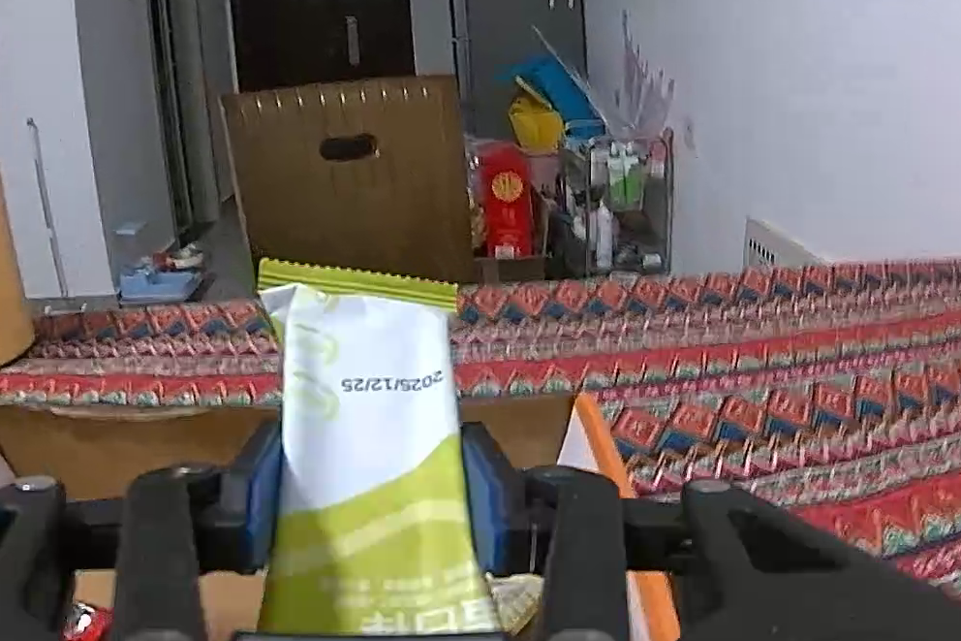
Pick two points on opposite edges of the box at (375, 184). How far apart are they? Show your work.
Physical size ≈ 36.8 cm
Edges: (237, 195), (465, 177)
Size in the image = √((465 - 237)² + (195 - 177)²) = 229 px
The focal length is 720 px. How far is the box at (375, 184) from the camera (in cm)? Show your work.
Distance = focal length × physical size / size in the image = 720 × 36.8 / 229 = 115.7 cm
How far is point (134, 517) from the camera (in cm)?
8.0
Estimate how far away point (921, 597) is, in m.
0.05
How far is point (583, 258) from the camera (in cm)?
203.2
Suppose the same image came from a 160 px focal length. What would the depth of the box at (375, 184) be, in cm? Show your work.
Distance = focal length × physical size / size in the image = 160 × 36.8 / 229 = 25.7 cm
